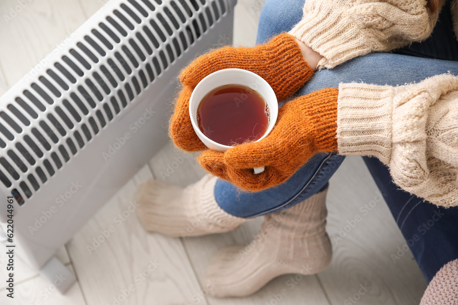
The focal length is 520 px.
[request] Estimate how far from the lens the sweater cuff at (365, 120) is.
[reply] Around 0.535 metres.
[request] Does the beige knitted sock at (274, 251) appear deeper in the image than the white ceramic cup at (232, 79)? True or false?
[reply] True
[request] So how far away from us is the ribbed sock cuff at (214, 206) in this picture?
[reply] It's roughly 0.741 metres from the lens.
